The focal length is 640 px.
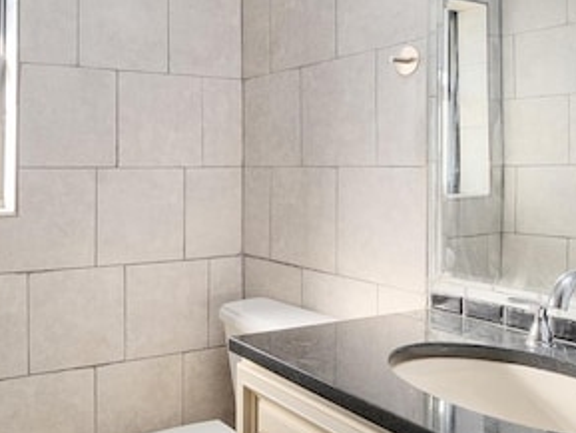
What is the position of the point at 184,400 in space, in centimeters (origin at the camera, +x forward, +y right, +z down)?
(227, -37, 64)

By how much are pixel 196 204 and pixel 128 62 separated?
551mm

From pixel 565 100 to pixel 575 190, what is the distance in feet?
0.63

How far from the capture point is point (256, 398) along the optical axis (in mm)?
1399

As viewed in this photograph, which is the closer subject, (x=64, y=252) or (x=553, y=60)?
(x=553, y=60)

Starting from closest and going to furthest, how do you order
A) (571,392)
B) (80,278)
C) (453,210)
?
(571,392), (453,210), (80,278)

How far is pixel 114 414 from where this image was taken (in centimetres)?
211

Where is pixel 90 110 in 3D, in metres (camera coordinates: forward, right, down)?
(1.98, -0.64, -0.34)

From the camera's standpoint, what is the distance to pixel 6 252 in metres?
1.85

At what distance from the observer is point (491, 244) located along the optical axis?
5.36 ft

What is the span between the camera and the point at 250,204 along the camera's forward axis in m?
2.35

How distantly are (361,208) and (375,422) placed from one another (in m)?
0.91

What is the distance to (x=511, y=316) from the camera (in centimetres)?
158

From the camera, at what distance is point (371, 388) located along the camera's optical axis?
1.14m

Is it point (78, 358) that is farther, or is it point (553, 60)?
point (78, 358)

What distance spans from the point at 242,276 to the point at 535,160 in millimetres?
1163

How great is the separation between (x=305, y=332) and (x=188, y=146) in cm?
97

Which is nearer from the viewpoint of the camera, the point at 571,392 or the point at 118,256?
the point at 571,392

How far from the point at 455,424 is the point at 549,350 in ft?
1.60

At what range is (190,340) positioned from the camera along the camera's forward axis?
2277 mm

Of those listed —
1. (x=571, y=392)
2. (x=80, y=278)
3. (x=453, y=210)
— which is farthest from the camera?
(x=80, y=278)

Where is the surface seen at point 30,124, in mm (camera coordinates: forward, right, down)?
(1869, -800, -283)

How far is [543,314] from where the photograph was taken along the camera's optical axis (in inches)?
57.5
